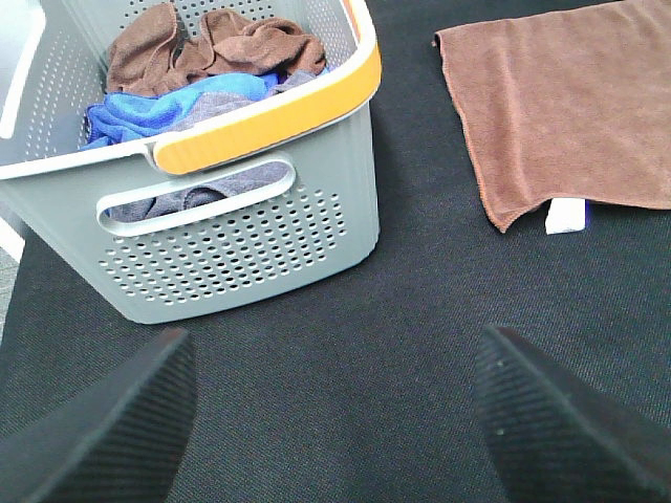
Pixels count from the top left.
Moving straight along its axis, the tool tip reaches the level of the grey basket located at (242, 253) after 24.1 cm.
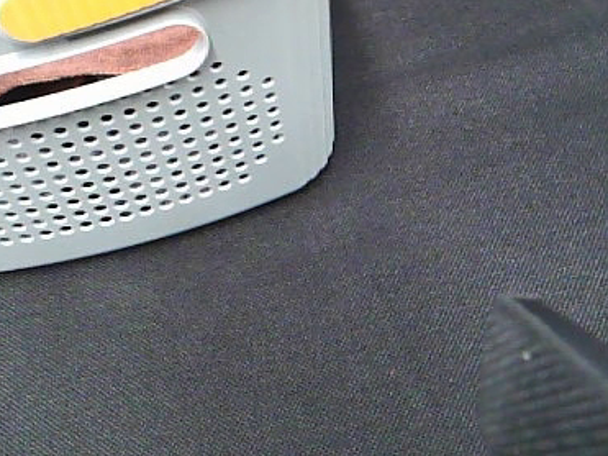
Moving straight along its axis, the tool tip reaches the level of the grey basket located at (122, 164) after 24.5 cm.
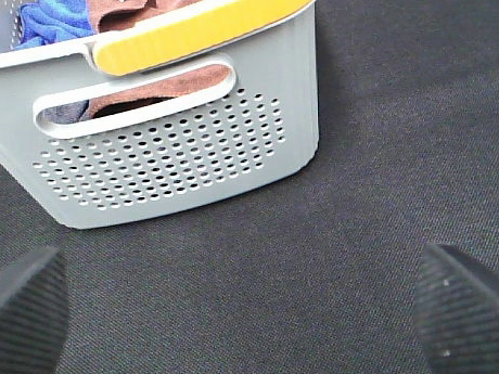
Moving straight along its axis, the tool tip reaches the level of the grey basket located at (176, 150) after 24.2 cm.
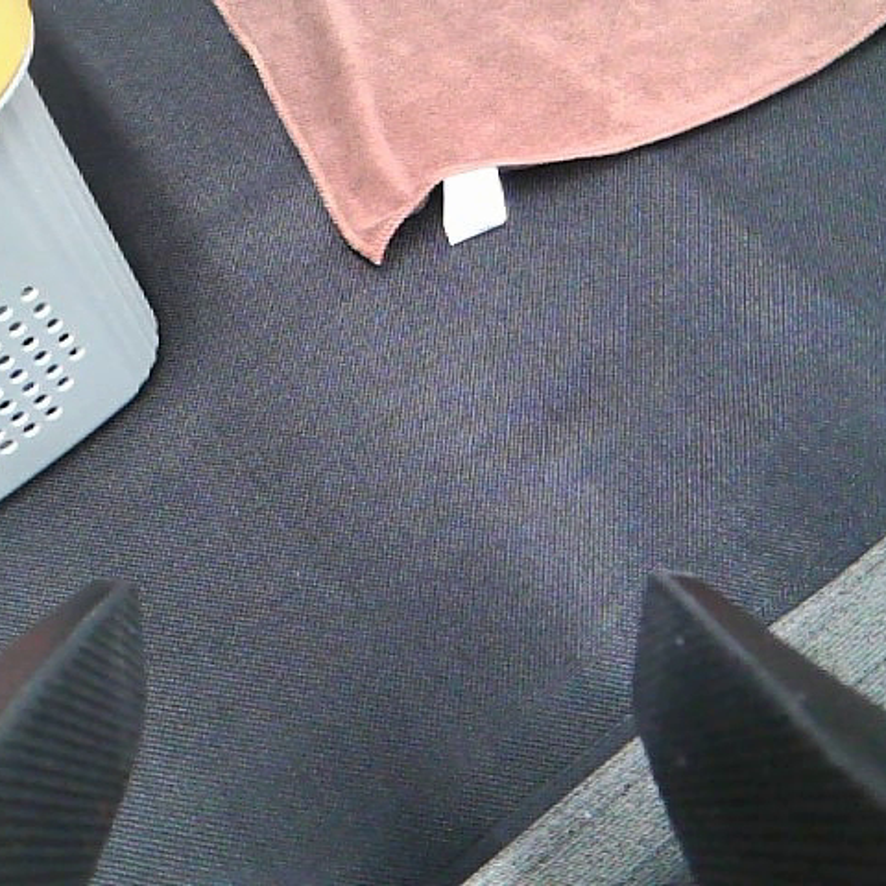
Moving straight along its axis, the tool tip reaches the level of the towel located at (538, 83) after 37.8 cm.
